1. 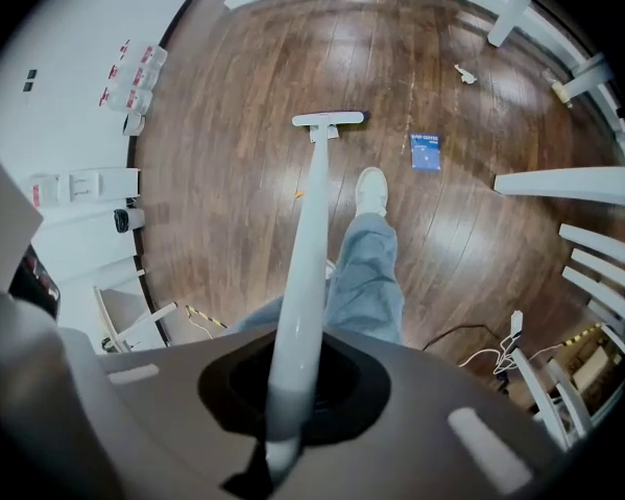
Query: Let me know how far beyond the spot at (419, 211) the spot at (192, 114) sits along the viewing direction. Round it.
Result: The spot at (192, 114) is farther by 14 centimeters.
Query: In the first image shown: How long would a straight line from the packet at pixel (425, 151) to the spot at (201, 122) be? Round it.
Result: Around 108 centimeters.
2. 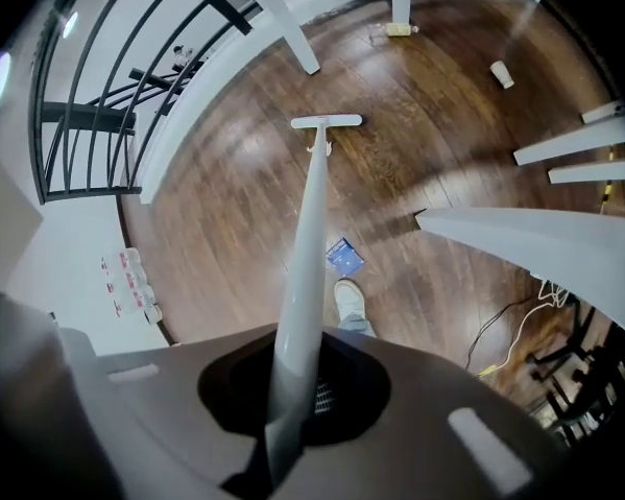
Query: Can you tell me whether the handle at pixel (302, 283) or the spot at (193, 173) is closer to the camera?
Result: Pretty sure it's the handle at pixel (302, 283).
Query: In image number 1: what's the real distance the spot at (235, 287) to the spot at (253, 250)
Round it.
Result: Straight line: 30 centimeters.
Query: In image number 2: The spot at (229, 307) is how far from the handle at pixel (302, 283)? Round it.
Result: Just about 98 centimeters.
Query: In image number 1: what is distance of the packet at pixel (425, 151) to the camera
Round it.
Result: Roughly 40 centimeters from the viewpoint.
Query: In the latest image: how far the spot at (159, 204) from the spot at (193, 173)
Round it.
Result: About 59 centimeters.
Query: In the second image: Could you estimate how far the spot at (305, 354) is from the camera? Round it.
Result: Roughly 8 centimeters from the viewpoint.
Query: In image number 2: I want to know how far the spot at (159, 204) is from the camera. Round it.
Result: Looks like 93 centimeters.
